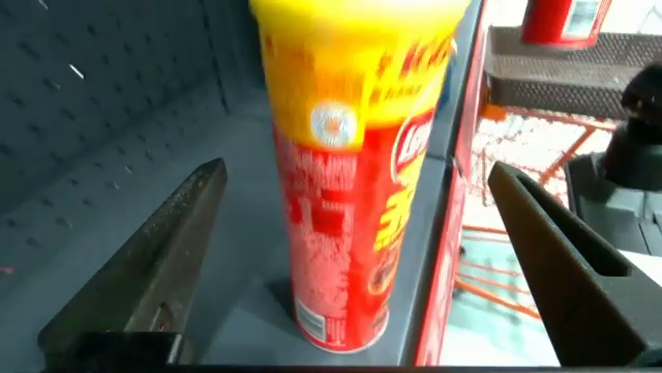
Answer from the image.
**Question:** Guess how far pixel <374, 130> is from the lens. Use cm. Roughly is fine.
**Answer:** about 11 centimetres

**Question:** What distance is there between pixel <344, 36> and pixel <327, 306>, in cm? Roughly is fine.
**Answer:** about 14 centimetres

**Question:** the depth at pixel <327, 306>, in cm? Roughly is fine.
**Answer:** about 18 centimetres

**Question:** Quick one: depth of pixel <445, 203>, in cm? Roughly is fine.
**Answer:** about 32 centimetres

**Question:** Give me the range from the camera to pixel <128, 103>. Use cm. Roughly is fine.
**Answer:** about 32 centimetres

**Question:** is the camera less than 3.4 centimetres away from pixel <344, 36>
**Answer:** no

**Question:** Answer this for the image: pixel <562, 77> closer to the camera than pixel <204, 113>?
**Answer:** no

